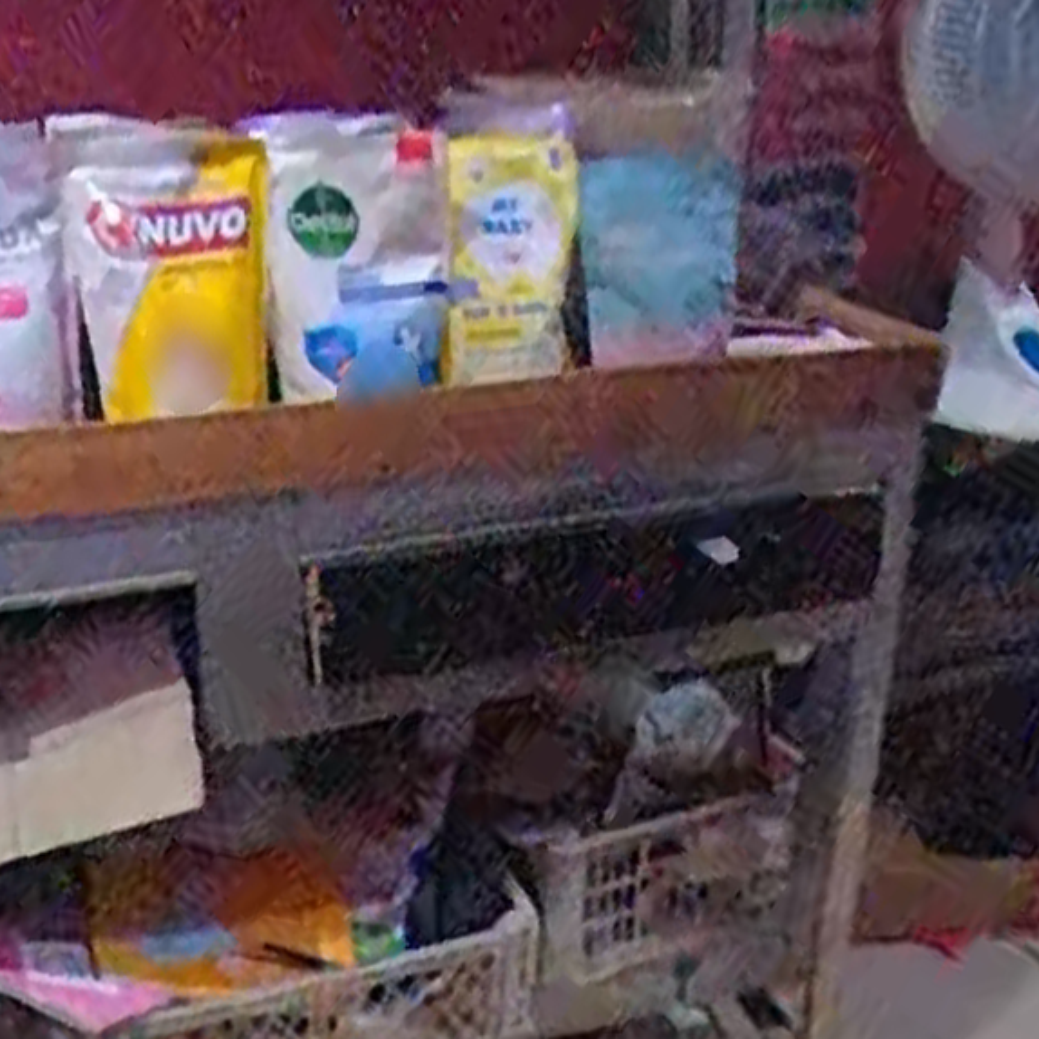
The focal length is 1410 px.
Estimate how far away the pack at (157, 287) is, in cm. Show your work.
Edges: (153, 123), (153, 420)
True span: about 19.3 cm
Span in the image = 420 - 123 = 297 px
Distance from the camera = focal length * true span / span in the image = 1410 * 19.3 / 297 = 91.6 cm
